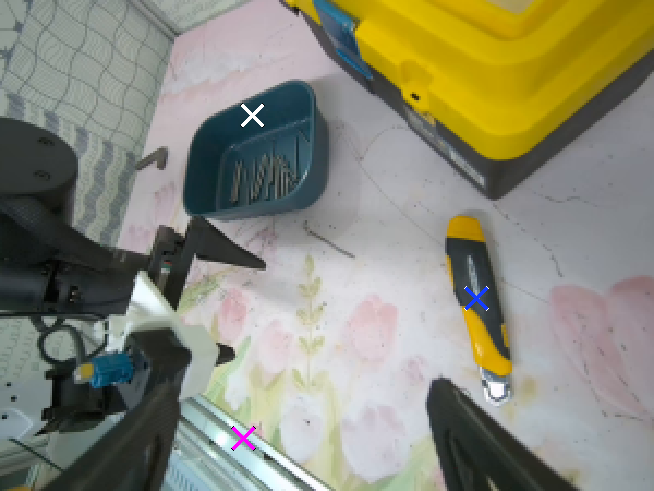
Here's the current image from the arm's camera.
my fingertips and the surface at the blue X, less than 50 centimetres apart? yep
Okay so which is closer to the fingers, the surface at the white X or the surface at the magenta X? the surface at the magenta X
